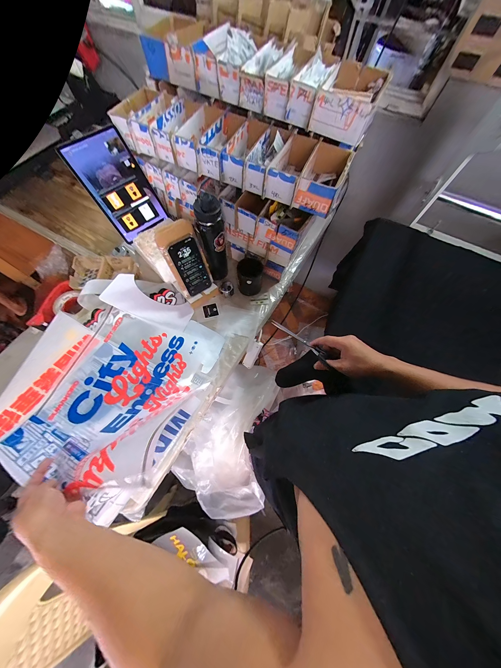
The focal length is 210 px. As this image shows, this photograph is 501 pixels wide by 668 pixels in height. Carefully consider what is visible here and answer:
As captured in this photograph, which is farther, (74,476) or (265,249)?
(265,249)

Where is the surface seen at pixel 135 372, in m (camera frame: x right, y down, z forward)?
(-0.304, 0.100, 0.564)

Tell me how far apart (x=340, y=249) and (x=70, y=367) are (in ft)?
4.005

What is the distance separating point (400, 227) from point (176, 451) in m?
0.987

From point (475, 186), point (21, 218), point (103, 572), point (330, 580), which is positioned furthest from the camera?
point (21, 218)

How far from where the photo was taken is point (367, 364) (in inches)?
16.13

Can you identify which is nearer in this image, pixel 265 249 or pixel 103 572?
pixel 103 572

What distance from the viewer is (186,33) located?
62.3cm

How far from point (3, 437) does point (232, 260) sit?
2.467 ft

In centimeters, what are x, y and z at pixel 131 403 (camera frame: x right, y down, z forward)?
(-28.6, 16.8, 51.4)

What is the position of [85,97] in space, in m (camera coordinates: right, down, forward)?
(-0.833, -1.193, 1.082)

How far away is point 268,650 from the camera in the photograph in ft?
0.485

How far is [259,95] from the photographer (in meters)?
0.531

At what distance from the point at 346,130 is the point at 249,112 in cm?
26.6

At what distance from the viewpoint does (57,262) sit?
1.609 meters

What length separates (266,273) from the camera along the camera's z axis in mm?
747

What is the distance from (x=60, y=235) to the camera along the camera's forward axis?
85.1cm

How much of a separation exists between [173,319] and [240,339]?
22.0 cm

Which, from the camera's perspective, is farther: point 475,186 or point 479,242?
point 479,242

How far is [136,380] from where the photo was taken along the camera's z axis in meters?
0.552

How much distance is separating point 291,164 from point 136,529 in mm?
1158

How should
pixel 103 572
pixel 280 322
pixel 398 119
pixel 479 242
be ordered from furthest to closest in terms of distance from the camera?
pixel 280 322 > pixel 479 242 > pixel 398 119 > pixel 103 572

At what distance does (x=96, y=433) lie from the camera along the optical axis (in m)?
0.448
